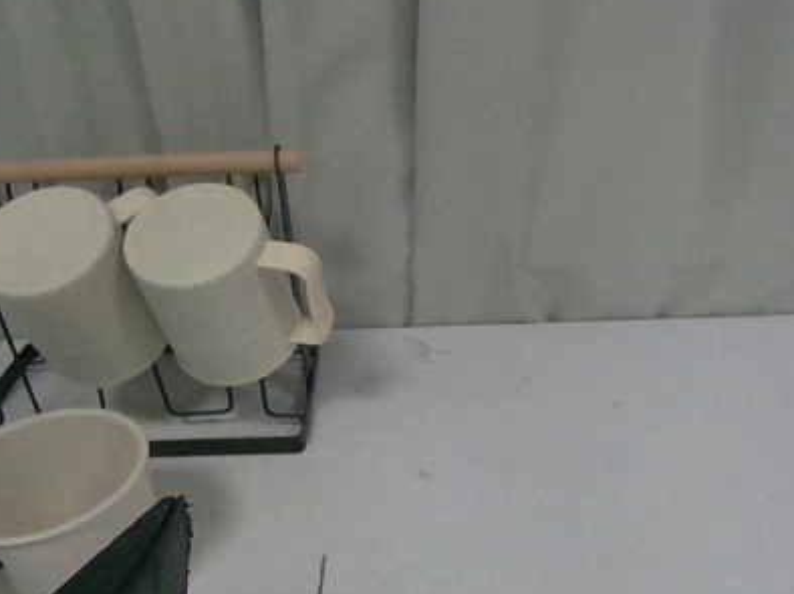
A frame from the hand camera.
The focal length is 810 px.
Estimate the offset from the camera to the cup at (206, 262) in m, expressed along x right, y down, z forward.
(-0.110, -0.030, 0.413)
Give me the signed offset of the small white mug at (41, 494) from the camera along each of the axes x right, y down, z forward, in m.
(-0.199, 0.091, 0.419)
